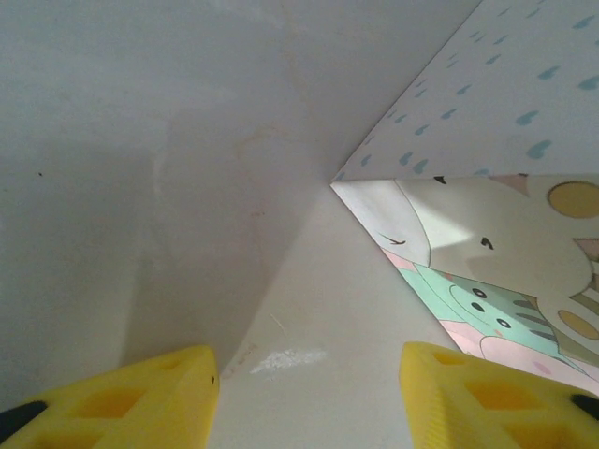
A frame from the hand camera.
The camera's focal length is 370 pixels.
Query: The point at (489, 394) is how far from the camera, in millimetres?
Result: ~71 mm
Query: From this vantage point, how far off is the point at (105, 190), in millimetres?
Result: ~78 mm
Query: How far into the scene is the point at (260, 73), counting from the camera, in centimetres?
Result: ~9.4 cm
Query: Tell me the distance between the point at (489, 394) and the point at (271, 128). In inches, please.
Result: ~3.1 in
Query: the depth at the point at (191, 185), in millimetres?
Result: ~88 mm
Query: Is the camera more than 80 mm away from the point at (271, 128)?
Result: yes
